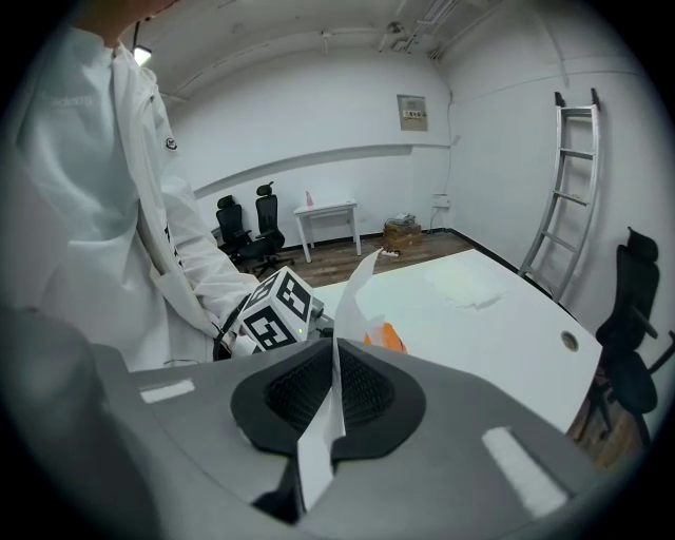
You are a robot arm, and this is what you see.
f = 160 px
Input: Could you estimate how far pixel (435, 133) is from the camera? Reply in plain English.
Output: Somewhere near 1.56 m.
Input: hey which is further back, pixel (471, 248) or pixel (244, 225)
Reply in plain English.
Output: Pixel (244, 225) is further.
Input: What's the distance to pixel (249, 269) from the camera position? Reply in plain English.
Output: Depth: 2.19 m.
Input: What is the distance between the camera and pixel (314, 211)? Reply in plain English.
Output: 1.73 m.
Input: I'd like the distance from the camera to pixel (347, 131). Reply in plain English.
Output: That's 1.60 m.
